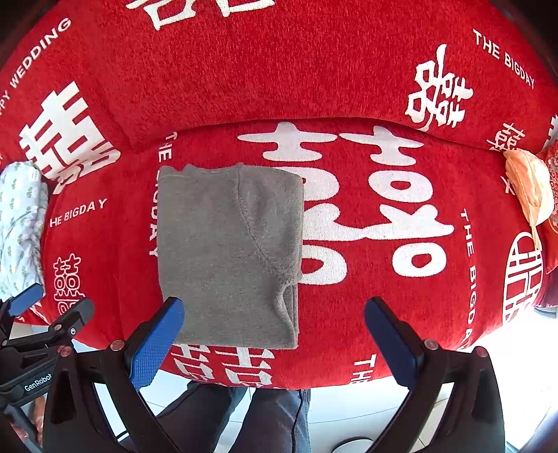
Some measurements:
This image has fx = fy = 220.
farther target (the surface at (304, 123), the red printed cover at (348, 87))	the surface at (304, 123)
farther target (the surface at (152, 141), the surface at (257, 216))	the surface at (152, 141)
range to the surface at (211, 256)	28.8 centimeters
